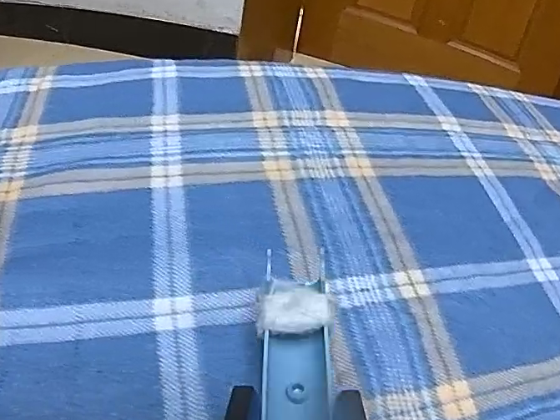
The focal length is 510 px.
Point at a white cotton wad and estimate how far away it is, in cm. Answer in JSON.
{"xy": [288, 309], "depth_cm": 13.3}
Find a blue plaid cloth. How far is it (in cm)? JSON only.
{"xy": [533, 327], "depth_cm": 17.9}
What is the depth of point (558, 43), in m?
1.200
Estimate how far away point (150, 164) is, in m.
0.200
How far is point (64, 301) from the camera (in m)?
0.151
